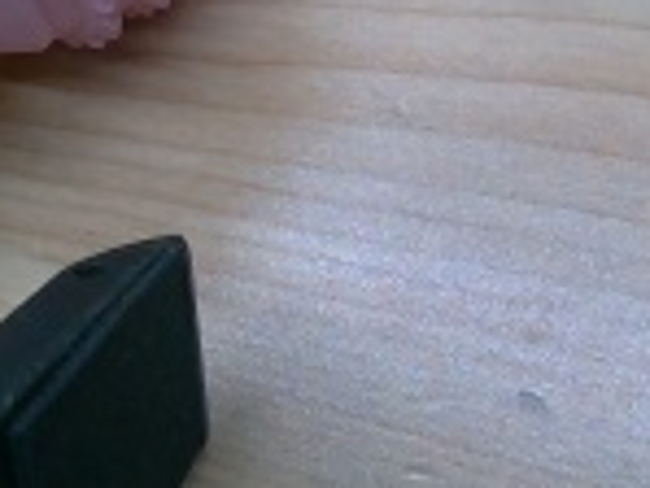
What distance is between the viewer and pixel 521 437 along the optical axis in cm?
9.9

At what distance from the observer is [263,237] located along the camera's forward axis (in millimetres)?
115

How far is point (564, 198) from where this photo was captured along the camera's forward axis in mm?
111

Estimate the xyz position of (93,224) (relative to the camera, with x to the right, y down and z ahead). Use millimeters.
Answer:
(-27, -2, 120)

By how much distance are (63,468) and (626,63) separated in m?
0.085

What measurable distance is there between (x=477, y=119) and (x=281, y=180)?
0.025 meters

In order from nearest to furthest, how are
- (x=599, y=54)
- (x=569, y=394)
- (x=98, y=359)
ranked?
(x=98, y=359)
(x=569, y=394)
(x=599, y=54)

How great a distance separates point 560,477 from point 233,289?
43 millimetres

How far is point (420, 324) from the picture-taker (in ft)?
0.350

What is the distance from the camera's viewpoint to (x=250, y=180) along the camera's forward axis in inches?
4.69

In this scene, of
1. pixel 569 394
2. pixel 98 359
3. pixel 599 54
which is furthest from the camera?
pixel 599 54

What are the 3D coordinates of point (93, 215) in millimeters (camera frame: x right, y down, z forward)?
(-27, -3, 120)

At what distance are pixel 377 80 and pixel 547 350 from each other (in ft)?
0.140

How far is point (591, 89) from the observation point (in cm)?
11.8

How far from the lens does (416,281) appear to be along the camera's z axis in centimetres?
10.9

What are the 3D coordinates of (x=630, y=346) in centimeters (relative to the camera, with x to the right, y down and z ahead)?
(3.4, 1.1, 10.1)

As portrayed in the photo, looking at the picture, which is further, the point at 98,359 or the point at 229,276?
the point at 229,276

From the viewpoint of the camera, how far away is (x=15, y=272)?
118 millimetres

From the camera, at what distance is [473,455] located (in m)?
0.099

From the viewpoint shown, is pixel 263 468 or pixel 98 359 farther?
pixel 263 468

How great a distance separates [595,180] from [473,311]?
23mm

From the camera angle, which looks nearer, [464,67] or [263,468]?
[263,468]
